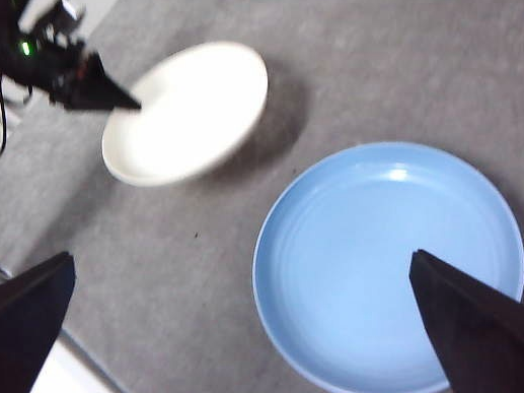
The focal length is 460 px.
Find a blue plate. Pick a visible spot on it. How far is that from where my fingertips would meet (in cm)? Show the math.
Where the fingertips would meet: pixel (245, 265), depth ≈ 12.3 cm
Blue plate: pixel (386, 264), depth ≈ 35.6 cm
Ahead = object depth - fingertip depth = 35.6 - 12.3 = 23.3 cm
Right of the fingertips ≈ 11.1 cm
Down from the fingertips ≈ 5.5 cm
Distance = sqrt(ahead^2 + right^2 + down^2) = sqrt(23.3^2 + 11.1^2 + 5.5^2) = 26.4 cm
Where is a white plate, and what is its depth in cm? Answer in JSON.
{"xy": [189, 112], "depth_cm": 53.1}
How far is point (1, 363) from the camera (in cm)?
9.2
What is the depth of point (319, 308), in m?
0.36
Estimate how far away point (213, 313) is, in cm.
41.1
